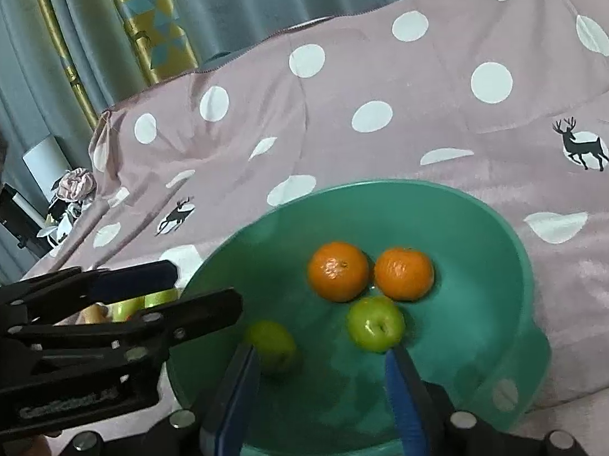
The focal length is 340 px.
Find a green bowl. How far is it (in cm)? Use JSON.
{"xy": [472, 340], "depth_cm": 20.2}
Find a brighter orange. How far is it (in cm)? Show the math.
Location: (339, 267)
Endpoints: (338, 241), (338, 301)
Size in pixels = 301 - 241 = 60 px
Real size ≈ 4.5 cm
Distance from the camera = focal length * real size / size in pixels = 340 * 4.5 / 60 = 25.5 cm
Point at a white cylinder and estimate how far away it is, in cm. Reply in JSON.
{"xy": [45, 162], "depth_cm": 95.4}
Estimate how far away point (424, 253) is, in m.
0.242
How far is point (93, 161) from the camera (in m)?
0.677
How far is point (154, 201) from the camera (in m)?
0.581
